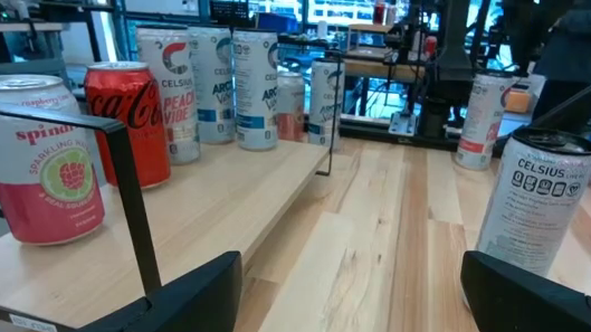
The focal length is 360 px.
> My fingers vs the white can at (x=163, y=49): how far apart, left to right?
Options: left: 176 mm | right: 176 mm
left: 176 mm
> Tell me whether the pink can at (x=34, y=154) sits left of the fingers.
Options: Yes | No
Yes
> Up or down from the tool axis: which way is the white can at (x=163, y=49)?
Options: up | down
up
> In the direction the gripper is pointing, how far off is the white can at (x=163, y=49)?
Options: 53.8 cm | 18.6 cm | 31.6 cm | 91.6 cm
31.6 cm
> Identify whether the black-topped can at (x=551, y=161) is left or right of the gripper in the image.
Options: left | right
right
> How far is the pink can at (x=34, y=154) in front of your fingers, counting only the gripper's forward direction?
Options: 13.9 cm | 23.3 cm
13.9 cm
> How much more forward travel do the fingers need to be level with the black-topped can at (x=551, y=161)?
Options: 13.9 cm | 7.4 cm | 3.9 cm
13.9 cm
